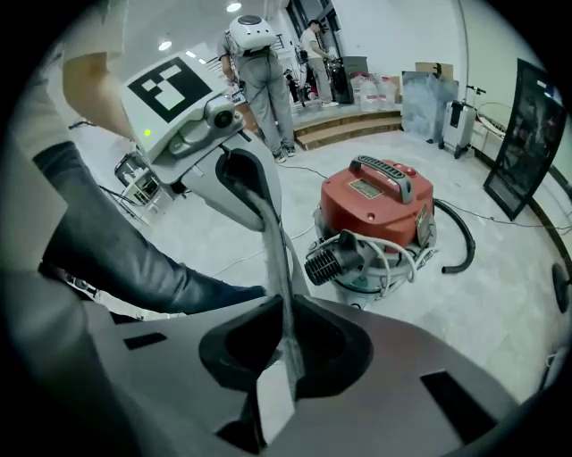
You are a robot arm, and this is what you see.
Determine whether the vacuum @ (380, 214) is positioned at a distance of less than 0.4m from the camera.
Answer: yes
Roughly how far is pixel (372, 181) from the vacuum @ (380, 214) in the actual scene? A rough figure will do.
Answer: 0.09m
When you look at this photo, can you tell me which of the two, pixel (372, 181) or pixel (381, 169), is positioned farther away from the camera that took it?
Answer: pixel (372, 181)
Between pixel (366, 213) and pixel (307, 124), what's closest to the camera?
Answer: pixel (366, 213)
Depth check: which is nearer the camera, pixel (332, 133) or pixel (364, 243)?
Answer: pixel (364, 243)
